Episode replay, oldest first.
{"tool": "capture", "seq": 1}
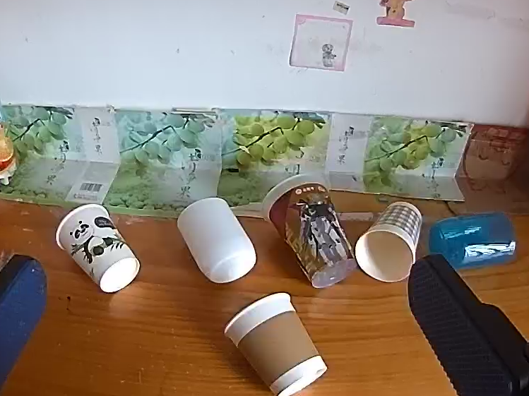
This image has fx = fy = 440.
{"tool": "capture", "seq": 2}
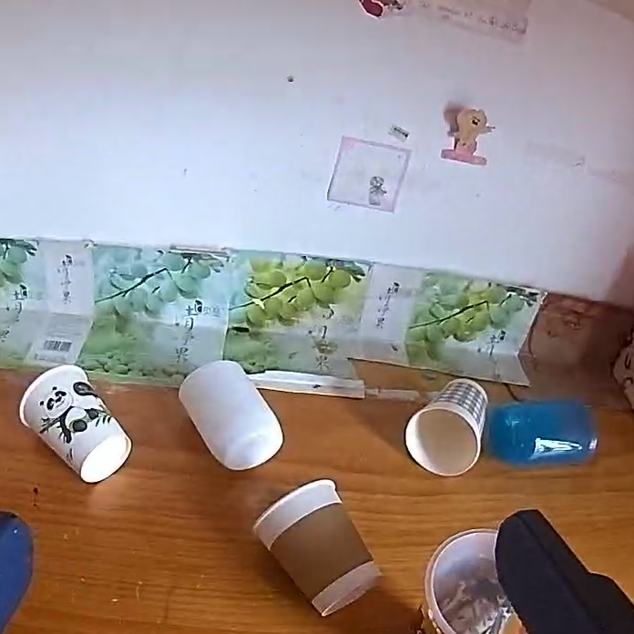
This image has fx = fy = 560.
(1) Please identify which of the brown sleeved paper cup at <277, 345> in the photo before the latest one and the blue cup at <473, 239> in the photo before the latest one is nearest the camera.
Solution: the brown sleeved paper cup
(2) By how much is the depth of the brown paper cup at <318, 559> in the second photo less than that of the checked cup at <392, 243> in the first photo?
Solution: 8.4 centimetres
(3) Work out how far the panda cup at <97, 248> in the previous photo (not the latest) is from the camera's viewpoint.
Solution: about 44.3 centimetres
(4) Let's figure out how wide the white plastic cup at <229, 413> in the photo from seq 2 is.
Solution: about 6.5 centimetres
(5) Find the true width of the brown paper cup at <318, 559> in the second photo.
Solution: about 6.0 centimetres
